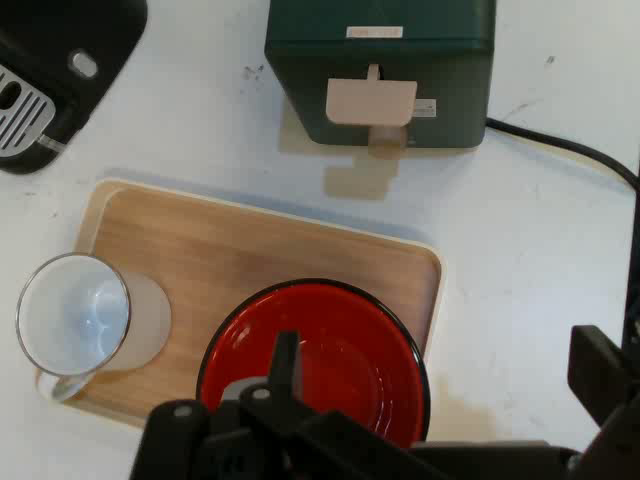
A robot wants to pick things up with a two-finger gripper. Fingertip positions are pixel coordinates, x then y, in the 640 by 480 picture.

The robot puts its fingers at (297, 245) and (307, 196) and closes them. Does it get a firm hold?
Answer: Yes

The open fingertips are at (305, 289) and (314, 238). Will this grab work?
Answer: No

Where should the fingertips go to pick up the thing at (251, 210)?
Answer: [[267, 230], [276, 200]]

